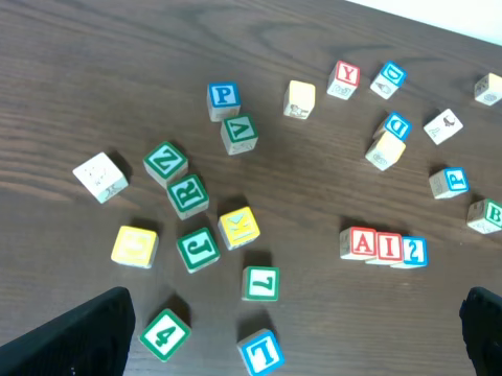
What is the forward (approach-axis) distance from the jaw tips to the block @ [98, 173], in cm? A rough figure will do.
20 centimeters
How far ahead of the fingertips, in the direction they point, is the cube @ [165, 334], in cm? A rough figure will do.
12 centimeters
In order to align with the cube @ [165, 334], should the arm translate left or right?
left
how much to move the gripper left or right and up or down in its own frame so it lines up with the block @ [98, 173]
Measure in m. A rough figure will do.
left 0.17 meters; down 0.05 meters
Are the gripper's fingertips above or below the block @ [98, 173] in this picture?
below
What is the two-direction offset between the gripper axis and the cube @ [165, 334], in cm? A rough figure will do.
left 11 centimeters; down 16 centimeters
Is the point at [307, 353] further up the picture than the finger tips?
no
